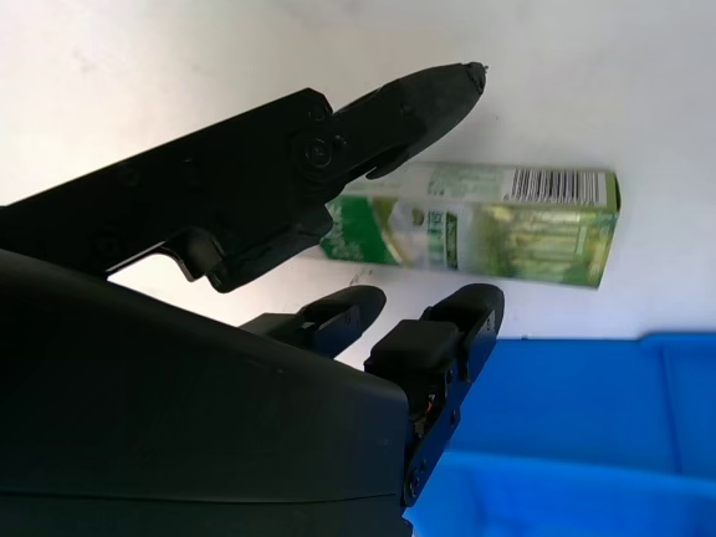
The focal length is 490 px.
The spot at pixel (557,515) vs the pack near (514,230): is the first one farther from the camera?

Yep

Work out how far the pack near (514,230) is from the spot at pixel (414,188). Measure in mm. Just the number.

36

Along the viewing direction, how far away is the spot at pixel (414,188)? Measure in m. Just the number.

0.166

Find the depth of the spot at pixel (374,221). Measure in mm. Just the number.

169

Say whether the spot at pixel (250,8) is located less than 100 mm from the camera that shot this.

Nope

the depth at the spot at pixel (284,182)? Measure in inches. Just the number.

3.2

